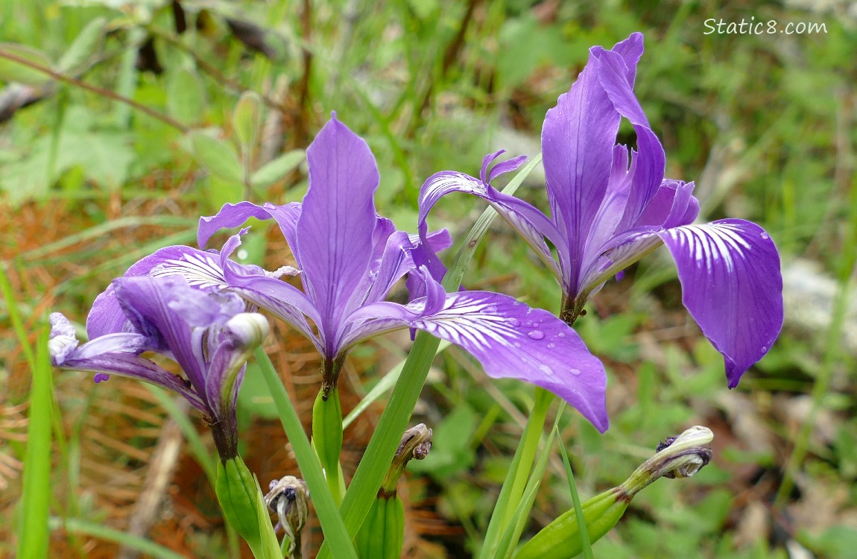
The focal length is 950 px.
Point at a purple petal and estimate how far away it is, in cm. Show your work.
Pixel: (510, 344)
Opposite edges: (372, 305), (605, 384)
Size in the image = √((605 − 372)² + (384 − 305)²) = 246 px
Real size ≈ 5.1 cm
Distance = focal length × real size ÷ size in the image = 950 × 5.1 ÷ 246 = 19.7 cm
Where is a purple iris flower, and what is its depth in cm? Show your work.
Pixel: (366, 275)
Opposite edges: (203, 220), (601, 370)
Size in the image = √((601 − 203)² + (370 − 220)²) = 425 px
Real size ≈ 9.5 cm
Distance = focal length × real size ÷ size in the image = 950 × 9.5 ÷ 425 = 21.2 cm
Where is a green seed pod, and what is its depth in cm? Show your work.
Pixel: (239, 498)
Opposite edges: (228, 460), (253, 548)
Size in the image = √((253 − 228)² + (548 − 460)²) = 91 px
Real size ≈ 2.0 cm
Distance = focal length × real size ÷ size in the image = 950 × 2.0 ÷ 91 = 20.9 cm
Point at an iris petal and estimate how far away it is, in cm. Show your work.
Pixel: (730, 286)
Opposite edges: (709, 223), (754, 362)
Size in the image = √((754 − 709)² + (362 − 223)²) = 146 px
Real size ≈ 3.1 cm
Distance = focal length × real size ÷ size in the image = 950 × 3.1 ÷ 146 = 20.2 cm
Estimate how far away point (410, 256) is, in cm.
22.9
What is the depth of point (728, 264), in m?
0.20
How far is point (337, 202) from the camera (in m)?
0.21
